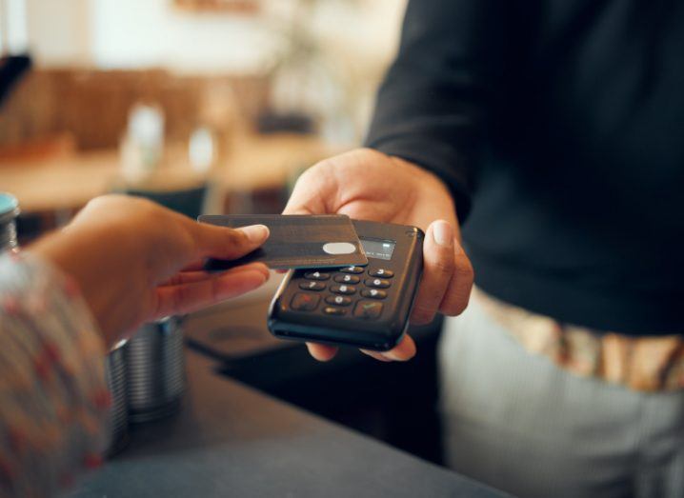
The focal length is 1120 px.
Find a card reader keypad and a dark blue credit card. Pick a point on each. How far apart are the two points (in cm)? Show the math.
Card reader keypad: pixel (345, 291), depth ≈ 53.0 cm
Dark blue credit card: pixel (294, 241), depth ≈ 54.2 cm
Gap in the image plane ≈ 3.4 cm
Depth gap = 54.2 − 53.0 = 1.2 cm
Distance = √(gap in the image plane² + depth gap²) = √(3.4² + 1.2²) = 3.6 cm
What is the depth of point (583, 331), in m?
0.75
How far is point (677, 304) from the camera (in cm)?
72.9
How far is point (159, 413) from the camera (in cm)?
63.2
